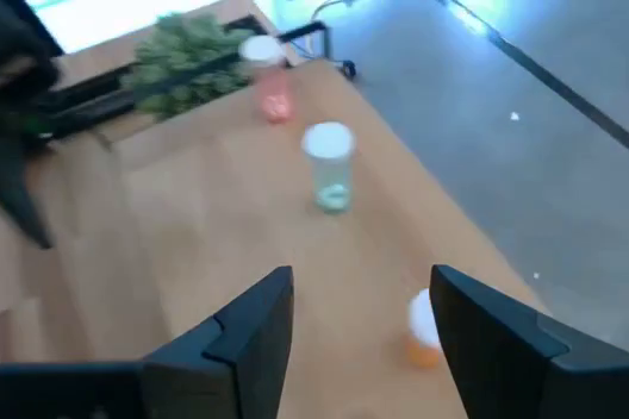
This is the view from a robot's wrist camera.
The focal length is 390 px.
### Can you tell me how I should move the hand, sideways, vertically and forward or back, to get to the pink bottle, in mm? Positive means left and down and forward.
(+58, -68, +187)

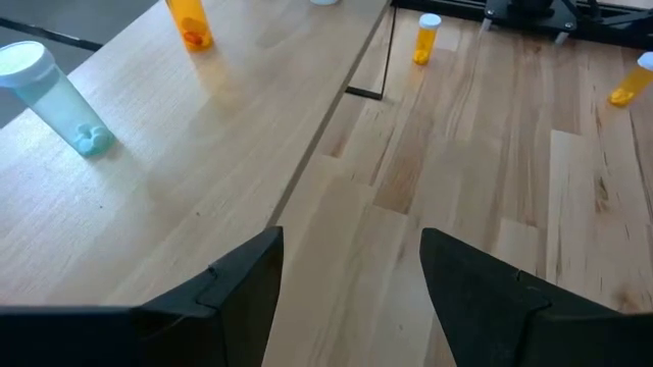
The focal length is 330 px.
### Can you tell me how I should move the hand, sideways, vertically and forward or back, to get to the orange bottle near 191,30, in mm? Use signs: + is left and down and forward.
(+113, -82, +173)

